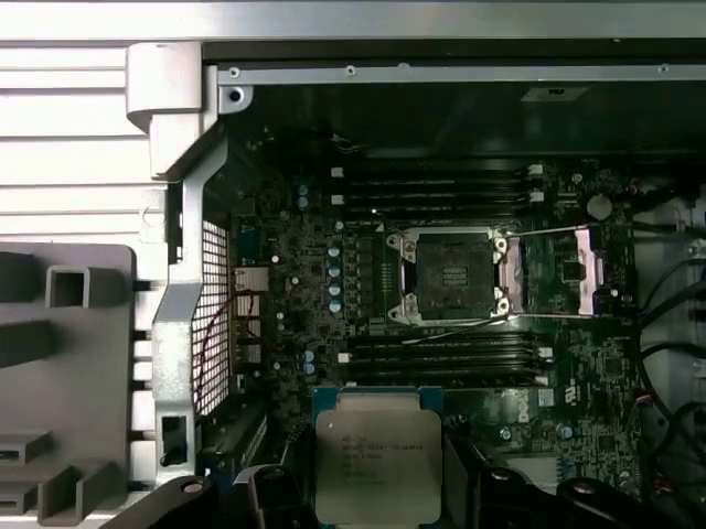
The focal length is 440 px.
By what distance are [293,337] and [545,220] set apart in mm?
214

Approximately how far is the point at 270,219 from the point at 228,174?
4.15 inches

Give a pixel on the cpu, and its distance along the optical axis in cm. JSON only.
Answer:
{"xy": [377, 464], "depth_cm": 14.7}

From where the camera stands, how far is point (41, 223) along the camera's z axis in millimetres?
349

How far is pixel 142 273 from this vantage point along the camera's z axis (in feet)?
1.15

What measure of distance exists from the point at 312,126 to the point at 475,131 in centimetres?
10.6

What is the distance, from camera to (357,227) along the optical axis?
1.099 ft

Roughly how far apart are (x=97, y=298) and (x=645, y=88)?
36.3 centimetres

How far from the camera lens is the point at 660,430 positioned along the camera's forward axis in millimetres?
337

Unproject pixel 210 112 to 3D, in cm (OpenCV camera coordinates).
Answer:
(-6.1, -6.8, 18.6)

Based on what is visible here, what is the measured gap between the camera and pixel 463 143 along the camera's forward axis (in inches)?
12.16

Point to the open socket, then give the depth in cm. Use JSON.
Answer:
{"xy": [452, 277], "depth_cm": 33.4}

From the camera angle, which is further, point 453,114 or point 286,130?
point 286,130

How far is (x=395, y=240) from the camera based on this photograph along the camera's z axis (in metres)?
0.34

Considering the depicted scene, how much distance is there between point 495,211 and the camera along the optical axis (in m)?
0.34

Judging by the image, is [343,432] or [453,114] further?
[453,114]

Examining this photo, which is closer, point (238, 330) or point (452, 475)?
point (452, 475)

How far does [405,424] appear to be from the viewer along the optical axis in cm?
14.8

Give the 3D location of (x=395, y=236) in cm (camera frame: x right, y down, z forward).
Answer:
(3.3, -2.6, 33.5)
